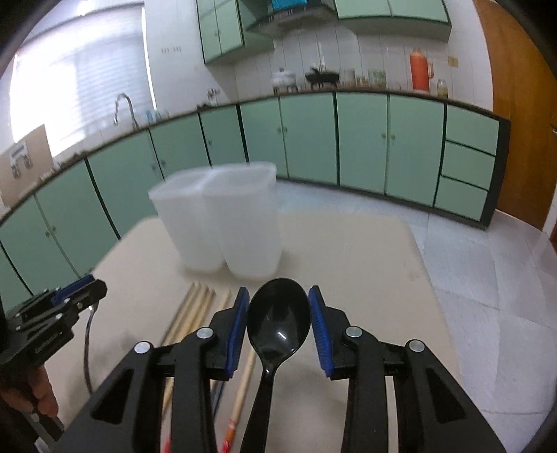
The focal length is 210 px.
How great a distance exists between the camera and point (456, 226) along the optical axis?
1.032 metres

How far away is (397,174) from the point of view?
1201mm

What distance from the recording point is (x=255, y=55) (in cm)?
172.5

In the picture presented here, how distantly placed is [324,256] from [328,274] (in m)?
0.032

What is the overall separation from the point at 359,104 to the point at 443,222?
934 millimetres

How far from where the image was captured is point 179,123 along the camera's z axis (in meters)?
1.278

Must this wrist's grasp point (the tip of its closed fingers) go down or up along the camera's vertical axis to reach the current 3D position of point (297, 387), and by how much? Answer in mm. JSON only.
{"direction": "down", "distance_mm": 89}

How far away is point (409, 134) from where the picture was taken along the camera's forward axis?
100.5 cm

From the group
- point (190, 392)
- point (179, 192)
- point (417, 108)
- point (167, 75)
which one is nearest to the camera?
point (190, 392)

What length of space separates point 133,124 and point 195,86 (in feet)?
2.716

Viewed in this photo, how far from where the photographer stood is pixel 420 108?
0.863 meters

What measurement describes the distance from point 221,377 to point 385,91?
1.425 m

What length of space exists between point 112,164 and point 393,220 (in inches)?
58.22

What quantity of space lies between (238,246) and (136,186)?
1.357m

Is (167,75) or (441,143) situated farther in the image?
(167,75)

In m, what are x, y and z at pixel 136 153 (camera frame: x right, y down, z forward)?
(-0.934, -0.547, 1.094)

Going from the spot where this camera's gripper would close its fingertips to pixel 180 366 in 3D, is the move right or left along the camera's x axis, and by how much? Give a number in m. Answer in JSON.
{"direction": "left", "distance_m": 0.032}

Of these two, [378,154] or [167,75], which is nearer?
[378,154]

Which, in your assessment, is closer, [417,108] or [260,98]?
[417,108]

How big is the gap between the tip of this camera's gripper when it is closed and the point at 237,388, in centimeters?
10.3

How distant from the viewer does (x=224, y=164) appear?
1757mm

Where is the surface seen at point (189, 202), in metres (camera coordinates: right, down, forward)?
(-0.092, -0.036, 0.206)

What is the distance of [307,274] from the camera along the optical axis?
25.4cm

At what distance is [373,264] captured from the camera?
0.250 metres

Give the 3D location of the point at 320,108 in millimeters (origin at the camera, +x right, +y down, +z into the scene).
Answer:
(284, -888, 1268)

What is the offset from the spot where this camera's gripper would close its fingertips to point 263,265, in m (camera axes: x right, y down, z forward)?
(-0.019, -0.004, 0.115)

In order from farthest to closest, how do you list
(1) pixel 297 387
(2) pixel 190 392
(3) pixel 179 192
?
(3) pixel 179 192 > (1) pixel 297 387 > (2) pixel 190 392
